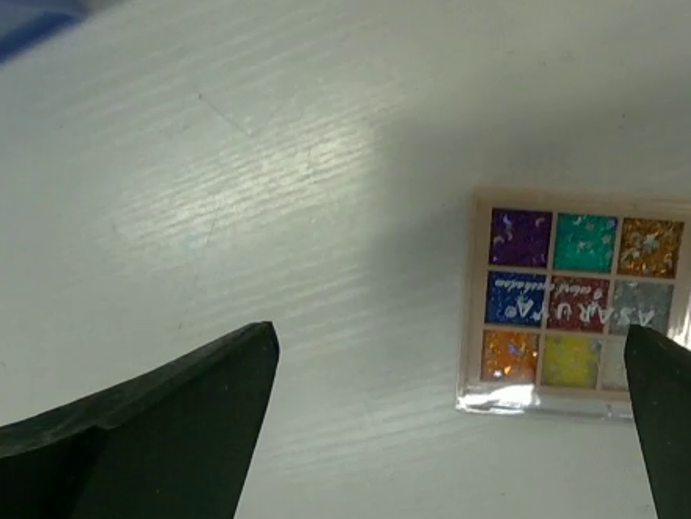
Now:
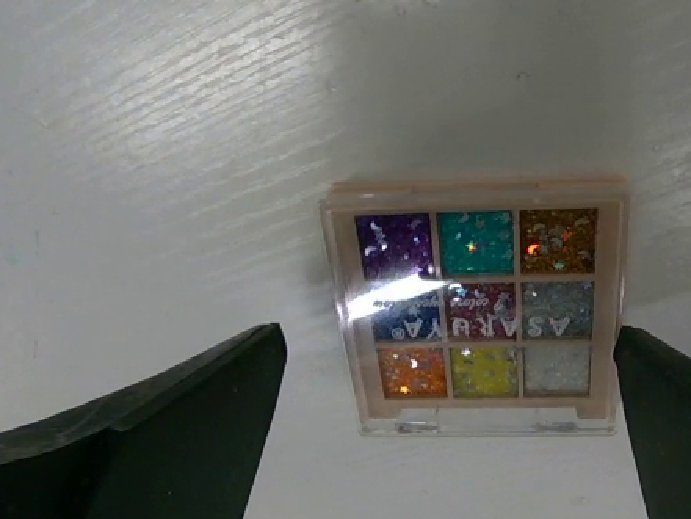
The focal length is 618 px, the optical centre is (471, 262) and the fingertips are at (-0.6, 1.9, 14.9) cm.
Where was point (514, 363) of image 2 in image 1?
[595, 356]
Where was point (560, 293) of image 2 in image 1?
[644, 294]
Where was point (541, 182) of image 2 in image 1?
[641, 198]
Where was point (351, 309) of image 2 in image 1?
[471, 290]
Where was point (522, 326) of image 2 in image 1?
[611, 320]
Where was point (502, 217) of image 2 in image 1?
[608, 222]
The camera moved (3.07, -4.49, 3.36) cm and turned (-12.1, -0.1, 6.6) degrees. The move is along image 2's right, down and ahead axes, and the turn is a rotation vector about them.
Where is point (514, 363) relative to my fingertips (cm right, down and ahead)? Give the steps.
Match in image 1: (595, 356)
Lens distortion: small
Corrected for the turn = (595, 356) rotated by (12.1, 0.1, -6.6) degrees = (598, 210)
Parallax in y = 210 − 363 = -153 px
Pixels from centre = 210 − 262 = -52 px
Depth = (focal length × move down − pixels from centre × move ahead) ÷ parallax = (618 × (-4.49) − (-52) × 3.36) ÷ (-153) = (-2774.82 − (-174.72)) ÷ (-153) = -2600.1 ÷ (-153) = 17.0 cm
Right of the camera = (x − centre x) × depth ÷ focal length = (514 − 471) × 17.0 ÷ 618 = 1.2 cm
Down from the camera = (y − centre y) × depth ÷ focal length = (363 − 262) × 17.0 ÷ 618 = 2.8 cm
Offset = (right, down, depth) − fingertips = (1.2, 2.8, 17.0) − (-0.6, 1.9, 14.9) = (1.8, 0.9, 2.1) cm
Would closing now pinch that exact spot? no
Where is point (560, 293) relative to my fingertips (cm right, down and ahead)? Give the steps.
Match in image 1: (644, 294)
Lens distortion: small
Corrected for the turn = (644, 294) rotated by (12.1, 0.1, -6.6) degrees = (643, 142)
Parallax in y = 142 − 293 = -151 px
Pixels from centre = 142 − 262 = -120 px
Depth = (focal length × move down − pixels from centre × move ahead) ÷ parallax = (618 × (-4.49) − (-120) × 3.36) ÷ (-151) = (-2774.82 − (-403.2)) ÷ (-151) = -2371.62 ÷ (-151) = 15.7 cm
Right of the camera = (x − centre x) × depth ÷ focal length = (560 − 471) × 15.7 ÷ 618 = 2.3 cm
Down from the camera = (y − centre y) × depth ÷ focal length = (293 − 262) × 15.7 ÷ 618 = 0.8 cm
Offset = (right, down, depth) − fingertips = (2.3, 0.8, 15.7) − (-0.6, 1.9, 14.9) = (2.9, -1.1, 0.8) cm
Would closing now pinch that exact spot? maybe
